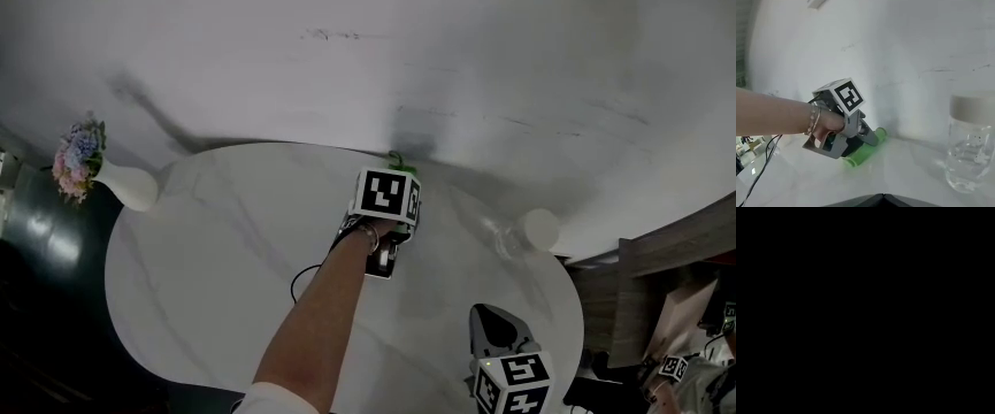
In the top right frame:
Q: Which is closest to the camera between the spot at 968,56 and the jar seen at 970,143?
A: Going with the jar seen at 970,143.
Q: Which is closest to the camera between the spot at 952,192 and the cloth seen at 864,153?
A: Going with the spot at 952,192.
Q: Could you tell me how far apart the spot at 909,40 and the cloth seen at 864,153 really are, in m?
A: 0.306 metres or so.
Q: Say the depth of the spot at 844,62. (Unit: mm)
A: The spot at 844,62 sits about 431 millimetres away.
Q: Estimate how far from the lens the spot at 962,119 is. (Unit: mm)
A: The camera is 107 millimetres from the spot at 962,119.
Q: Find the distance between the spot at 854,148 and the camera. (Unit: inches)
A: Approximately 10.9 inches.
